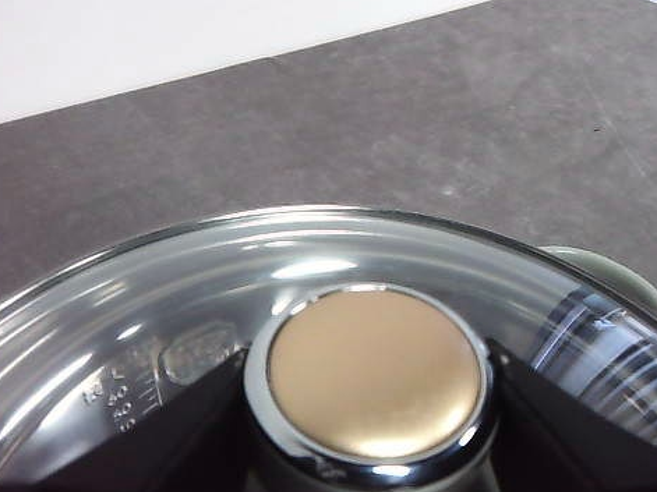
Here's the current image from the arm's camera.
The z-distance from the camera to pixel (110, 105) is 57.6 centimetres.
The distance from the camera to pixel (522, 254) is 18.1 centimetres.
Going straight from pixel (613, 344) to pixel (501, 452) covers 6.7 centimetres.
Of the pair pixel (511, 442) and pixel (613, 344), the one farther out is pixel (613, 344).
The camera depth at pixel (322, 409) is 9.7 centimetres.
Along the camera's viewing axis, pixel (228, 489) is 10.5 centimetres out.
Looking through the camera, pixel (501, 452) is about 10.8 centimetres away.
